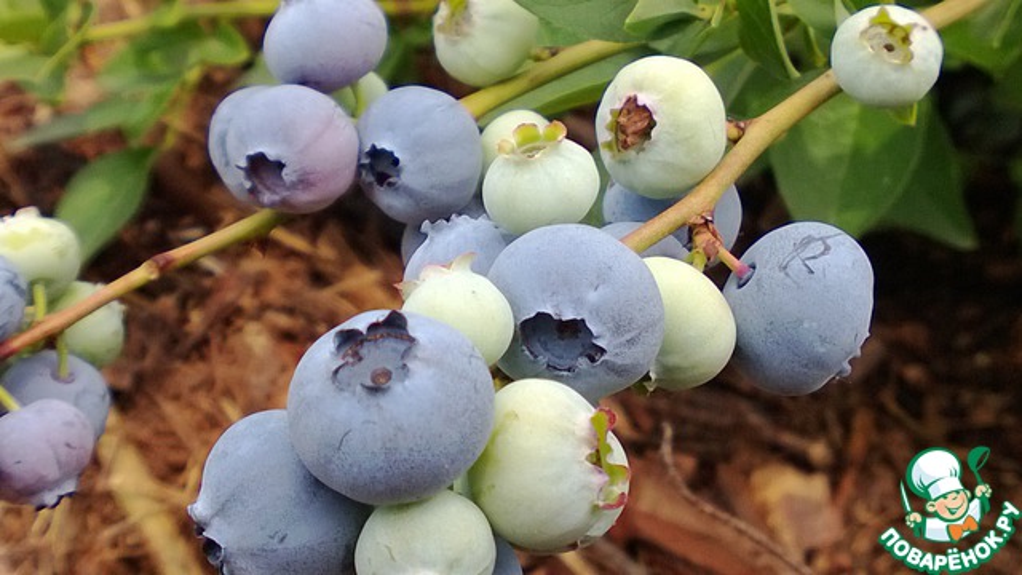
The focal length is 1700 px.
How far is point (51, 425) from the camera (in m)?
0.17
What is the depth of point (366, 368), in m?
0.13
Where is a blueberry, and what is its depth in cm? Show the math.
Pixel: (390, 406)
Edge pixels: (291, 428), (492, 384)
Apparent size = √((492 - 291)² + (428 - 384)²) = 206 px
True size ≈ 1.6 cm
Distance from the camera = focal length · true size / apparent size = 1700 · 1.6 / 206 = 13.2 cm
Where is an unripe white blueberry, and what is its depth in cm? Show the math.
Pixel: (550, 468)
Edge pixels: (537, 379), (561, 550)
Apparent size = √((561 - 537)² + (550 - 379)²) = 173 px
True size ≈ 1.4 cm
Distance from the camera = focal length · true size / apparent size = 1700 · 1.4 / 173 = 13.8 cm
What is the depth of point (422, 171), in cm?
17.2
